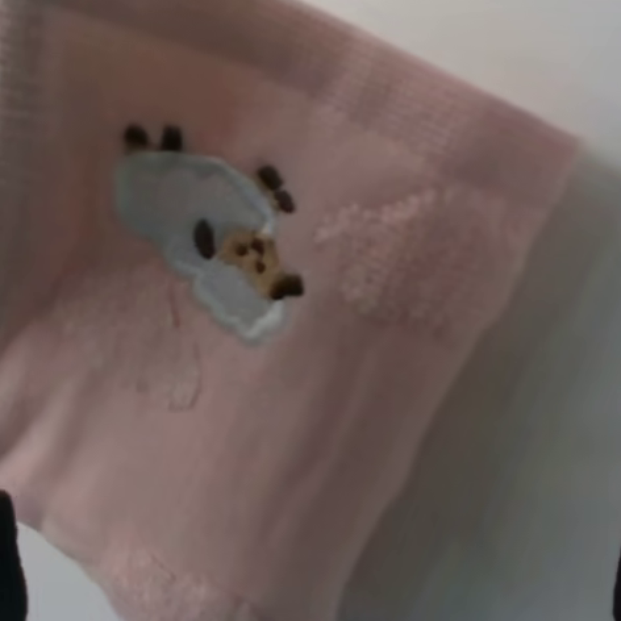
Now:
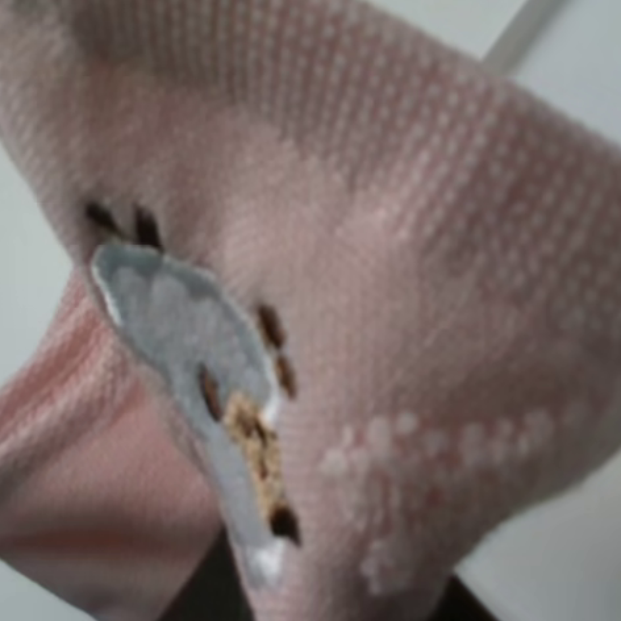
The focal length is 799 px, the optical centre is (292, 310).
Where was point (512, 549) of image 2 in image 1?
out of view
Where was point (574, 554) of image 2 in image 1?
out of view
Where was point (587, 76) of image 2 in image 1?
out of view
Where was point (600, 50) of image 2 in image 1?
out of view
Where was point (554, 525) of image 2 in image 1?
out of view
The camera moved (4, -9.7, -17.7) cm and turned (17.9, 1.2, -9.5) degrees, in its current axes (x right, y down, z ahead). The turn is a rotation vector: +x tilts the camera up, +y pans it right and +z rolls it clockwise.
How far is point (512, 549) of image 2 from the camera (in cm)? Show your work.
In image 1: out of view, so can't triangulate
Depth by eye ≈ 30.9 cm
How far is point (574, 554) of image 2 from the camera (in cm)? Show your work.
In image 1: out of view, so can't triangulate
Depth by eye ≈ 29.9 cm
